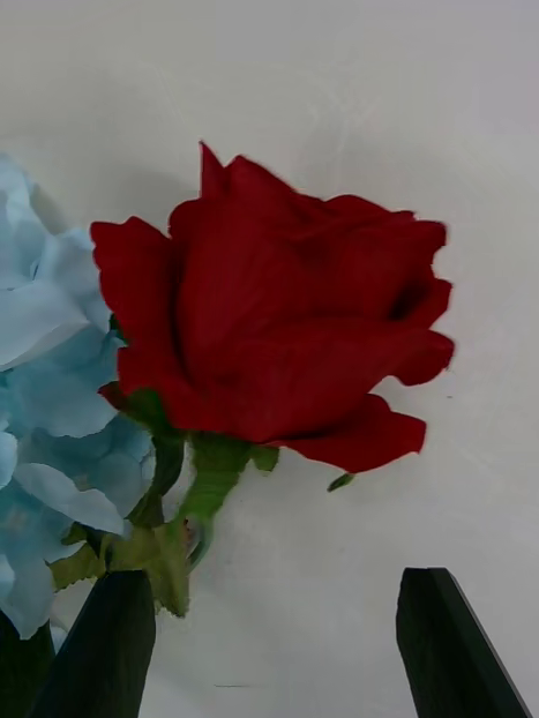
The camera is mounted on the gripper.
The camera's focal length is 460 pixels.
What's the depth of the surface at (122,82) in this frame (centimeters)?

The surface at (122,82) sits 13.5 centimetres from the camera.

how far away is the surface at (436,20) from the surface at (471,189)
Measure in centimeters.

The segment joining the surface at (471,189) and the surface at (436,20) has a length of 4.8 centimetres.

I want to know how far the surface at (260,135) is from the camera. Measure in centimeters.

The depth of the surface at (260,135) is 13.6 centimetres.

What's the distance between the surface at (260,135) and the surface at (66,223) (centimeters)?

The distance from the surface at (260,135) to the surface at (66,223) is 6.7 centimetres.

What is the depth value of the surface at (436,20) (centimeters)?

Judging by eye, the surface at (436,20) is 12.8 centimetres from the camera.

camera to the surface at (471,189) distance pls
Measure in centimeters.

The camera is separated from the surface at (471,189) by 13.6 centimetres.

Tell me the distance from the camera to the surface at (66,223). Measure in centimeters.

The surface at (66,223) is at a depth of 14.4 centimetres.

